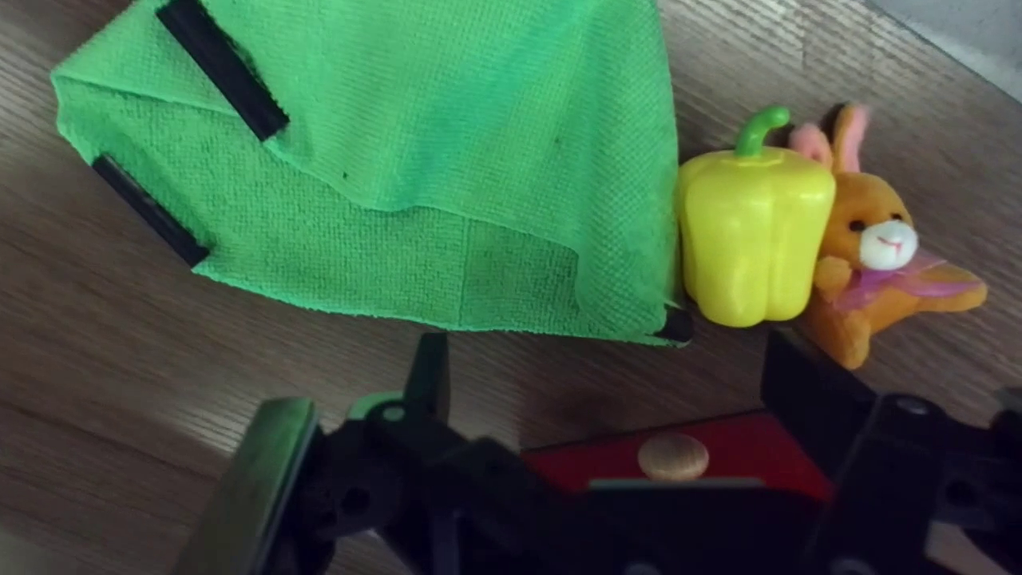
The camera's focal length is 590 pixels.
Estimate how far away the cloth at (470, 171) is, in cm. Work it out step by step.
Actual size ~ 19.4 cm
Edges: (126, 171), (675, 171)
Size in pixels = 675 - 126 = 549 px
Distance from the camera = focal length * actual size / size in pixels = 590 * 19.4 / 549 = 20.8 cm
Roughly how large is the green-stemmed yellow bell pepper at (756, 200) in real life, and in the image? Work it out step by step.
Actual size ~ 6.6 cm
Edges: (751, 119), (765, 319)
Size in pixels = sqrt((765 - 751)**2 + (319 - 119)**2) = 200 px
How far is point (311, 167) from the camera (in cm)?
20.8
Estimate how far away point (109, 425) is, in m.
0.257
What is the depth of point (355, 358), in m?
0.246
